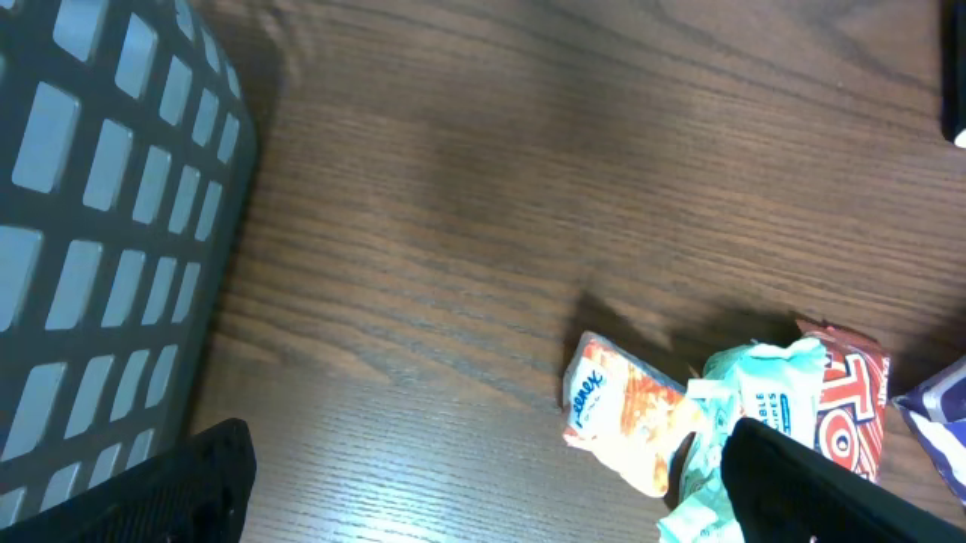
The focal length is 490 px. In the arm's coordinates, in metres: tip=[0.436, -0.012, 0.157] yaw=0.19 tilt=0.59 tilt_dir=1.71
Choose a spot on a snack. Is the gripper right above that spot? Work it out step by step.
Snack: at (631, 415)
Going straight down, the gripper lands at: (473, 378)
Gap right in the image ≈ 0.069 m
Gap up in the image ≈ -0.012 m
Image right, in the arm's axes = (cos(yaw), sin(yaw)) = (cos(0.19), sin(0.19)) = (0.982, 0.189)
Image up, in the arm's axes = (-sin(yaw), cos(yaw)) = (-0.189, 0.982)
Move = gap right × image right + gap up × image up = 0.069 × (0.982, 0.189) + (-0.012) × (-0.189, 0.982) = (0.070, 0.001) m
Target = tip + move = (0.436, -0.012) + (0.070, 0.001) = (0.506, -0.011) m
Distance to move = √(0.070² + 0.001²) = 0.070 m
Lined up (within 0.02 m)? 0.070 ≥ 0.02, so no
